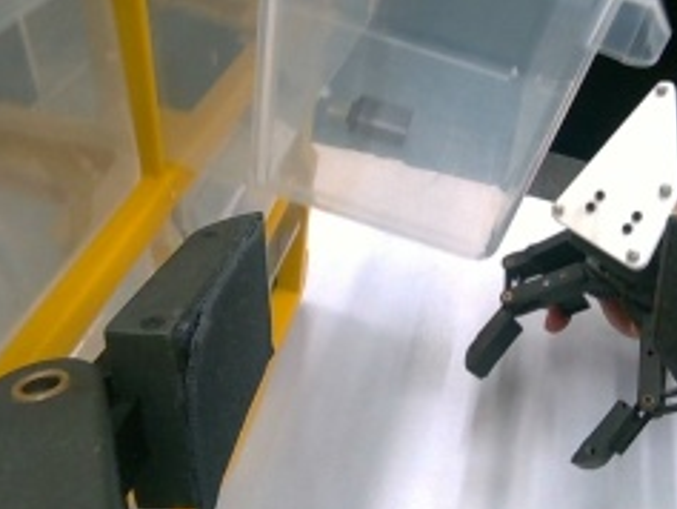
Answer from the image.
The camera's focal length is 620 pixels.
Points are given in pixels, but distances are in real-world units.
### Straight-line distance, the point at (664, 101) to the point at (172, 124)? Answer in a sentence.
A string stretched from the point at (664, 101) to the point at (172, 124) would measure 0.226 meters.

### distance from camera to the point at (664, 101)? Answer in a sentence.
The distance between the lens and the point at (664, 101) is 0.276 meters.

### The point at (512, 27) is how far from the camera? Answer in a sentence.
Looking through the camera, the point at (512, 27) is about 0.119 meters away.

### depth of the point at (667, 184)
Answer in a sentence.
From where the picture was taken, the point at (667, 184) is about 0.269 meters away.

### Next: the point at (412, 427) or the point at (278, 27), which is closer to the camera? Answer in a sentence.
Comparing the point at (412, 427) with the point at (278, 27), the nearer to the camera is the point at (278, 27).

